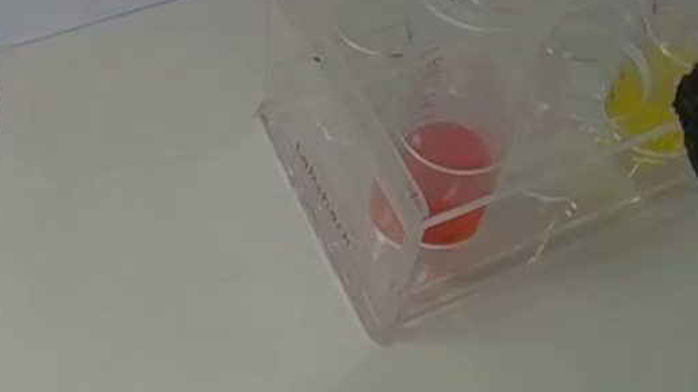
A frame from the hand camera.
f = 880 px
The distance from the camera to the yellow tube at (x=640, y=110) is 26.0 cm.
In this image, the depth of point (x=134, y=200) is roughly 27.4 cm.
The distance of point (x=271, y=222) from the yellow tube at (x=640, y=110) is about 11.5 cm.
From where the picture was taken, point (x=148, y=198) is about 27.5 cm away.
The 3D distance between point (x=195, y=369) and point (x=134, y=200) comes to 5.8 cm.
Point (x=321, y=215) and point (x=148, y=198) are 5.6 cm apart.
